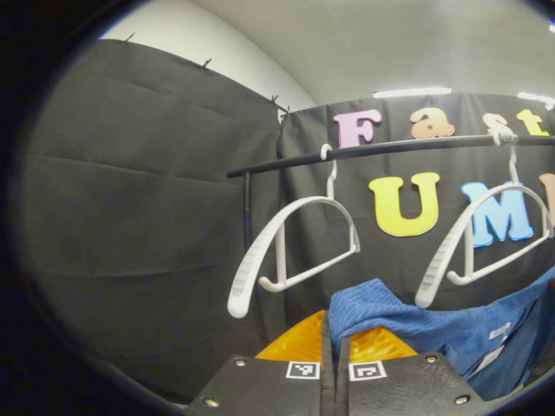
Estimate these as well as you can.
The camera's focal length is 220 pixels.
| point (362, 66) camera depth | 1.874 metres |
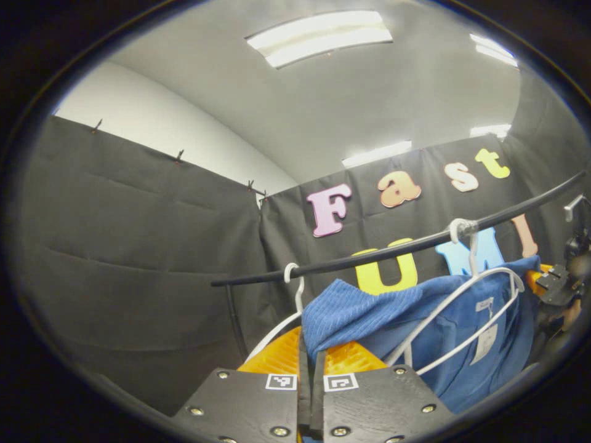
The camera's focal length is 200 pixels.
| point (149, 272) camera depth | 0.611 metres |
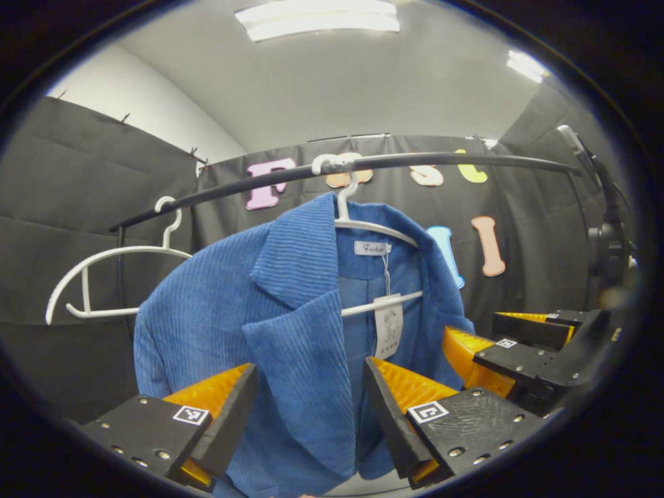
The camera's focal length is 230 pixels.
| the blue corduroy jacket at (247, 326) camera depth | 0.148 metres |
